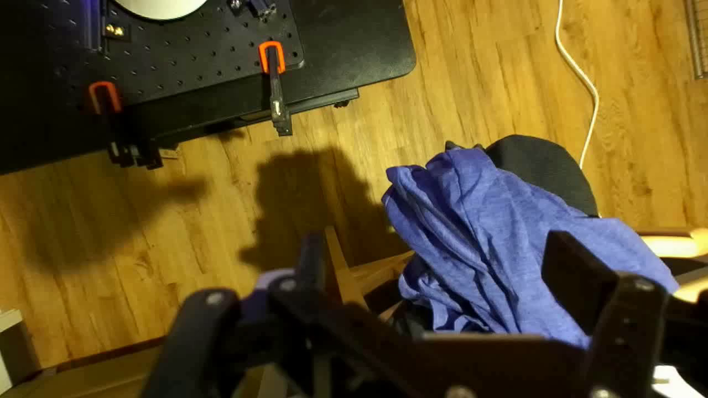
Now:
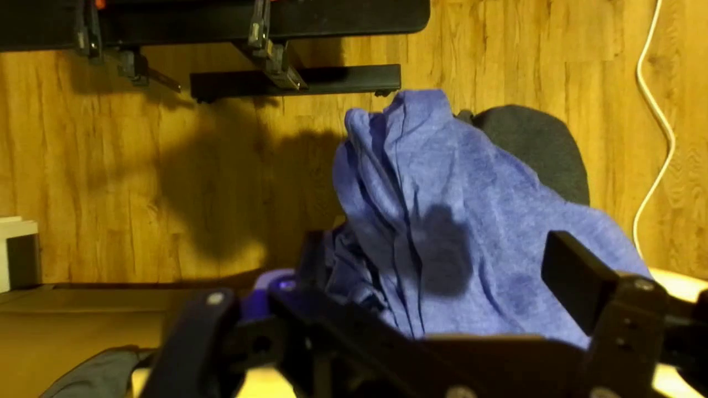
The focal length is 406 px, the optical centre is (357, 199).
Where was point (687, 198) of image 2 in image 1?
[616, 140]
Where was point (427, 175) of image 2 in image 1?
[494, 224]
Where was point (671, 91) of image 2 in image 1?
[587, 51]
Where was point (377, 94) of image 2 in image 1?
[337, 106]
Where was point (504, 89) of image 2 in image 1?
[449, 78]
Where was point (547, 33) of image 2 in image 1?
[475, 19]
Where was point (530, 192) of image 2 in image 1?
[567, 218]
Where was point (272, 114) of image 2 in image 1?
[240, 145]
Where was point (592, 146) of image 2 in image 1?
[533, 112]
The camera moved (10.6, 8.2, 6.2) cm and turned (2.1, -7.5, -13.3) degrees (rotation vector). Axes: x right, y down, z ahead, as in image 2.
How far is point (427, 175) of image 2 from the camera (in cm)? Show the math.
Match in image 1: (494, 224)
Lens distortion: small
Corrected for the turn = (494, 224) rotated by (-2.1, 7.5, 13.3) degrees = (545, 280)
Parallax in x = 545 - 427 = 118 px
Pixels from centre = 545 - 357 = 188 px
Depth = (focal length · move right - pixels from centre · move ahead) / parallax = (406 · 10.6 - 188 · 6.2) / 118 = (4303.6 - 1165.6) / 118 = 3138 / 118 = 26.6 cm
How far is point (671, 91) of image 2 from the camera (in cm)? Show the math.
Match in image 1: (587, 51)
Lens distortion: small
Corrected for the turn = (587, 51) rotated by (-2.1, 7.5, 13.3) degrees = (690, 122)
Parallax in y = 122 - 91 = 31 px
Pixels from centre = 122 - 199 = -77 px
Depth = (focal length · move down - pixels from centre · move ahead) / parallax = (406 · 8.2 - (-77) · 6.2) / 31 = (3329.2 - (-477.4)) / 31 = 3806.6 / 31 = 122.8 cm
